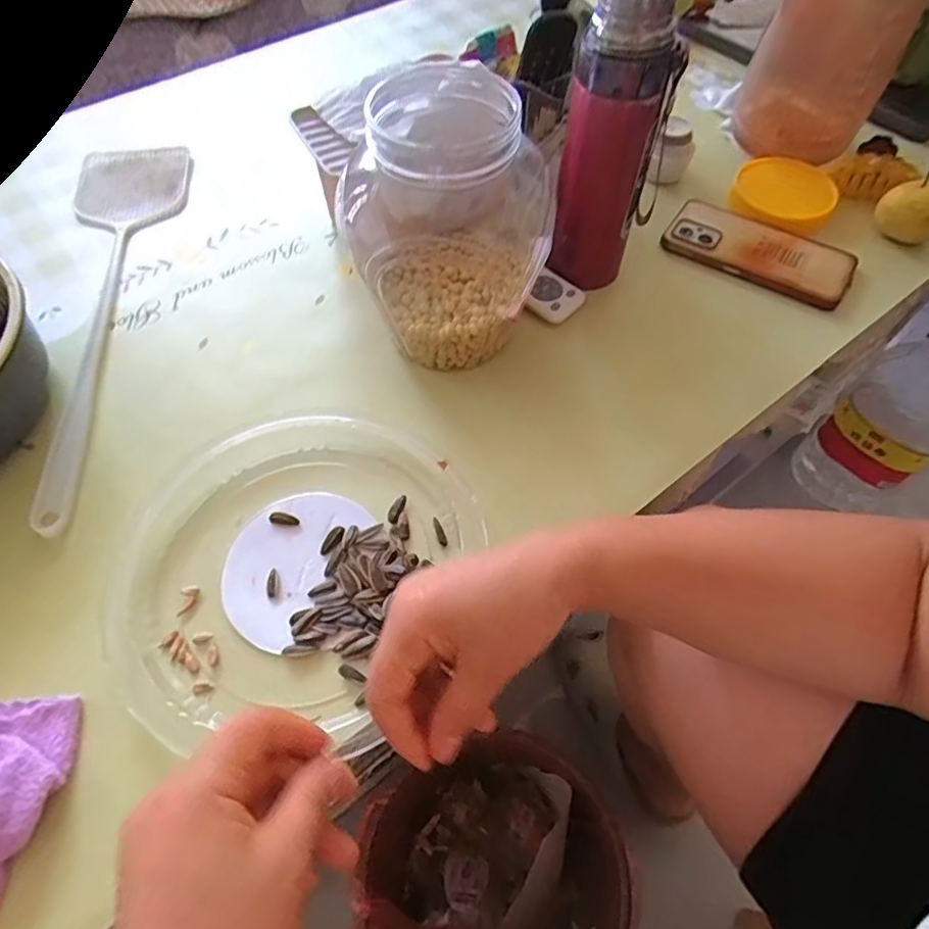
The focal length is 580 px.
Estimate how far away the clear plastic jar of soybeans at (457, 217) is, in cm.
41.8
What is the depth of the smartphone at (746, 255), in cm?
52.9
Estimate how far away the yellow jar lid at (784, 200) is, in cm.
55.2
